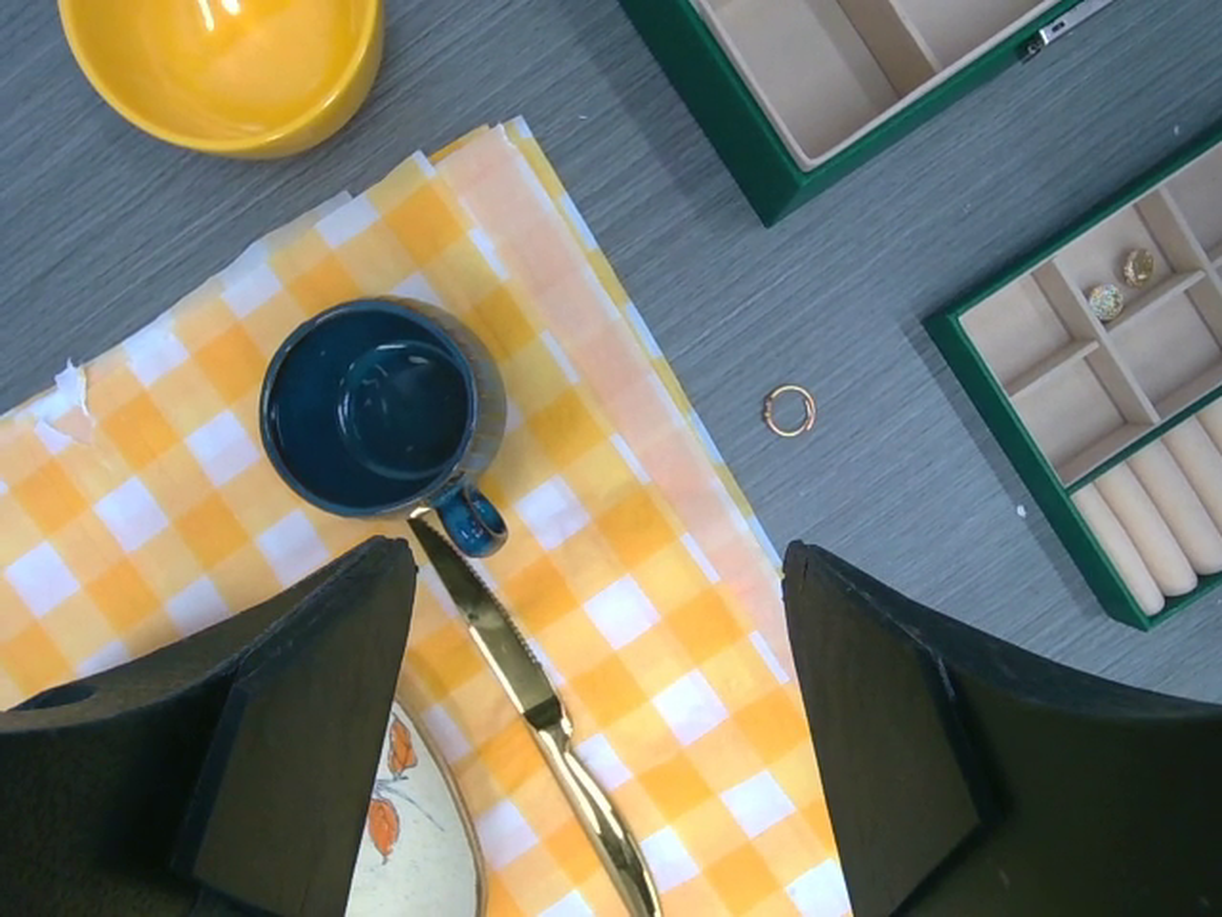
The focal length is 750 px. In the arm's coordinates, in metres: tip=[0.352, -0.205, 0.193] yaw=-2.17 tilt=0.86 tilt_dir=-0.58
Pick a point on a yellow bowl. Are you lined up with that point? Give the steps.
Yellow bowl: pixel (226, 77)
Spot straight below the gripper: (607, 499)
Offset right in the image: about -0.152 m
Offset up in the image: about 0.170 m
Image right, in the arm's axes = (cos(yaw), sin(yaw)) = (cos(-2.17), sin(-2.17)) = (-0.564, -0.826)
Image up, in the arm's axes = (-sin(yaw), cos(yaw)) = (0.826, -0.564)
Move = offset right * image right + offset up * image up = -0.152 * (-0.564, -0.826) + 0.170 * (0.826, -0.564) = (0.226, 0.030) m
Target = tip + move = (0.352, -0.205) + (0.226, 0.030) = (0.578, -0.175) m
Distance to move = sqrt(0.226^2 + 0.030^2) = 0.228 m
Lined up (within 0.02 m)? 0.228 >= 0.02, so no
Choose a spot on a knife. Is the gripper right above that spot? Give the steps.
Knife: pixel (524, 679)
Spot straight below the gripper: (607, 499)
Offset right in the image: about -0.035 m
Offset up in the image: about -0.078 m
Image right, in the arm's axes = (cos(yaw), sin(yaw)) = (cos(-2.17), sin(-2.17)) = (-0.564, -0.826)
Image up, in the arm's axes = (-sin(yaw), cos(yaw)) = (0.826, -0.564)
Move = offset right * image right + offset up * image up = -0.035 * (-0.564, -0.826) + (-0.078) * (0.826, -0.564) = (-0.045, 0.073) m
Target = tip + move = (0.352, -0.205) + (-0.045, 0.073) = (0.307, -0.132) m
Distance to move = sqrt((-0.045)^2 + 0.073^2) = 0.086 m
Lined up (within 0.02 m)? 0.086 >= 0.02, so no
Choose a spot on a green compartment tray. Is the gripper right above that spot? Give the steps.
Green compartment tray: pixel (1100, 409)
Spot straight below the gripper: (607, 499)
Offset right in the image: about 0.206 m
Offset up in the image: about 0.038 m
Image right, in the arm's axes = (cos(yaw), sin(yaw)) = (cos(-2.17), sin(-2.17)) = (-0.564, -0.826)
Image up, in the arm's axes = (-sin(yaw), cos(yaw)) = (0.826, -0.564)
Move = offset right * image right + offset up * image up = 0.206 * (-0.564, -0.826) + 0.038 * (0.826, -0.564) = (-0.085, -0.192) m
Target = tip + move = (0.352, -0.205) + (-0.085, -0.192) = (0.267, -0.397) m
Distance to move = sqrt((-0.085)^2 + (-0.192)^2) = 0.210 m
Lined up (within 0.02 m)? 0.210 >= 0.02, so no
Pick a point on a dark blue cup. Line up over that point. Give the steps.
Dark blue cup: pixel (384, 396)
Spot straight below the gripper: (607, 499)
Offset right in the image: about -0.094 m
Offset up in the image: about 0.044 m
Image right, in the arm's axes = (cos(yaw), sin(yaw)) = (cos(-2.17), sin(-2.17)) = (-0.564, -0.826)
Image up, in the arm's axes = (-sin(yaw), cos(yaw)) = (0.826, -0.564)
Move = offset right * image right + offset up * image up = -0.094 * (-0.564, -0.826) + 0.044 * (0.826, -0.564) = (0.089, 0.053) m
Target = tip + move = (0.352, -0.205) + (0.089, 0.053) = (0.441, -0.152) m
Distance to move = sqrt(0.089^2 + 0.053^2) = 0.104 m
Lined up before the move (within 0.02 m)? 0.104 >= 0.02, so no
